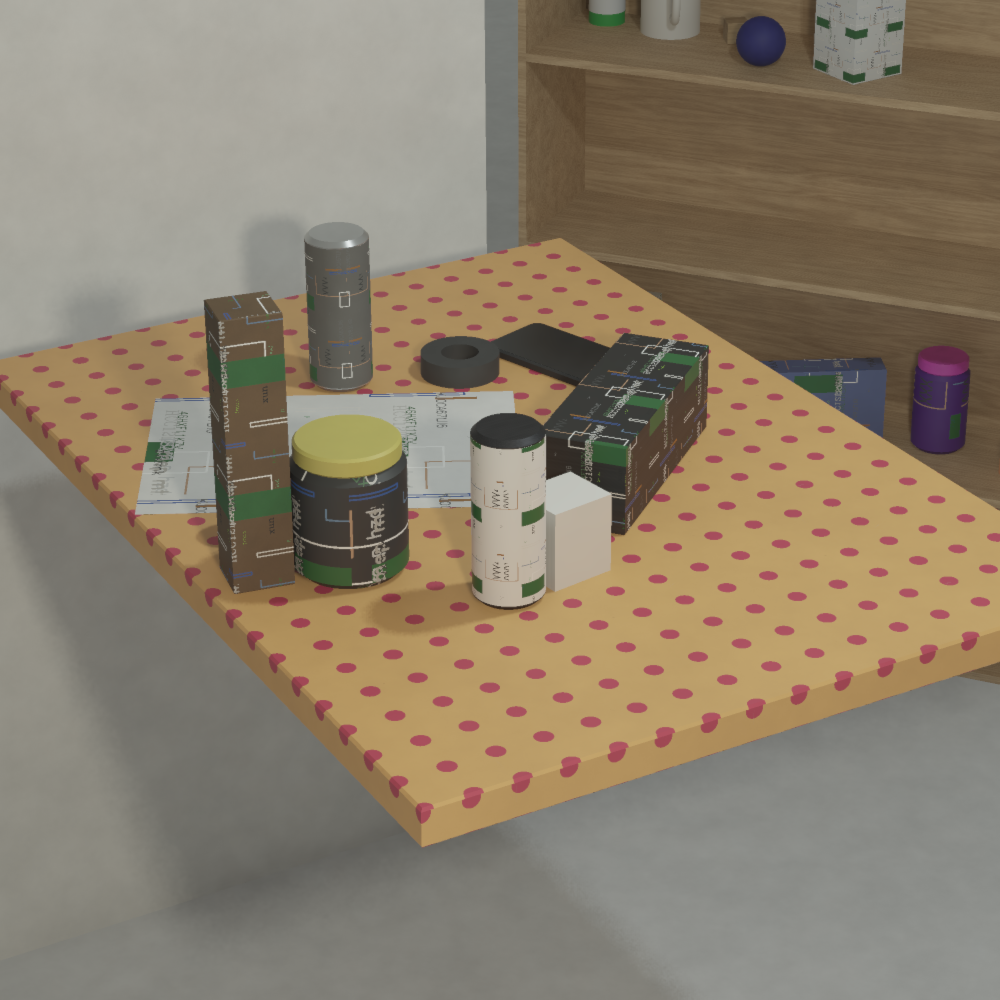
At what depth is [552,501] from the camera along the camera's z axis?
77.37 inches

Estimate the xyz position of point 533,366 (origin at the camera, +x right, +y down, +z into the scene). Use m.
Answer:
(0.028, -0.113, 2.316)

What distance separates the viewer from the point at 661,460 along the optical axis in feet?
6.93

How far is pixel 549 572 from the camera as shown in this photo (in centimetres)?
197.3

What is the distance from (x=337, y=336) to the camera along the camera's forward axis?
7.403 feet

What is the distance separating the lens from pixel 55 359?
92.43 inches

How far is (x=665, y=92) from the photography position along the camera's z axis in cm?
333.9

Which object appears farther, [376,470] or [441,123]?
[441,123]

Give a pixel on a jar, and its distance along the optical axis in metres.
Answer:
[349,501], 1.941 metres

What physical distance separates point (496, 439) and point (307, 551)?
0.18m

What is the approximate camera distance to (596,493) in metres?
1.98

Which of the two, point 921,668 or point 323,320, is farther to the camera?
point 323,320

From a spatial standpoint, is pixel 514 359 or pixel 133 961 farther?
pixel 133 961

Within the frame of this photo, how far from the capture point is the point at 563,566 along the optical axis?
197.1 centimetres

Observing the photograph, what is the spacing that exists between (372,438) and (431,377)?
1.111ft

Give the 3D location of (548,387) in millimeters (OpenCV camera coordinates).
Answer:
(41, -94, 2290)

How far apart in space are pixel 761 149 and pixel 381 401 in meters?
1.18

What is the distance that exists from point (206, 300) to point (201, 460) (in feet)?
0.93
